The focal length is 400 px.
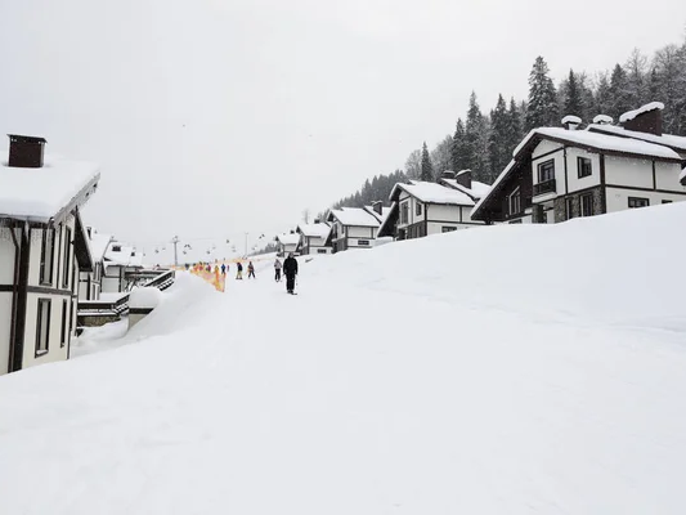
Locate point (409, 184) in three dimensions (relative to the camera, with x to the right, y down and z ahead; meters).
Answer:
(6.57, -7.10, 38.69)

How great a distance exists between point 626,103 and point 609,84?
391 inches

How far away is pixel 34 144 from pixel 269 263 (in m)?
40.7

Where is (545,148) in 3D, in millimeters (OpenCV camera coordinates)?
(12519, -6729, 24328)

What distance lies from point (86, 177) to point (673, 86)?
2473 inches

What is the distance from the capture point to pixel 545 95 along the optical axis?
52419mm

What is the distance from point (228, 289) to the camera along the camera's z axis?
65.9 ft

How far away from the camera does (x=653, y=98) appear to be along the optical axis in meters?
48.8

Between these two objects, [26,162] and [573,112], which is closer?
[26,162]

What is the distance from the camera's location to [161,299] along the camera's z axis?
21.6 metres

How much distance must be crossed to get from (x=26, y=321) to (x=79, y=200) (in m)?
4.56

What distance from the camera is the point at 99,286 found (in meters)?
36.8

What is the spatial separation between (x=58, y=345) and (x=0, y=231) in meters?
6.26

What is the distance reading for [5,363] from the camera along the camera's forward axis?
11.1m

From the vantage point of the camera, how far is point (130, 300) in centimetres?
2088

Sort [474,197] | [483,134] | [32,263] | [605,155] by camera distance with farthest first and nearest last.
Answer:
[483,134]
[474,197]
[605,155]
[32,263]

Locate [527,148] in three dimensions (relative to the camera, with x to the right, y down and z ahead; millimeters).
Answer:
(11738, -6925, 25067)

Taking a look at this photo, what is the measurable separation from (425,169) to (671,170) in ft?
150

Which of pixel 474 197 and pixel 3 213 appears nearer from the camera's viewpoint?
pixel 3 213

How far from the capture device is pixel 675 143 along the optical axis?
2492 cm

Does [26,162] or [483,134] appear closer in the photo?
[26,162]

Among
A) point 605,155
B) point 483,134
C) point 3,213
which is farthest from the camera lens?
point 483,134

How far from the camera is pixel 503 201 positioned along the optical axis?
28323 mm
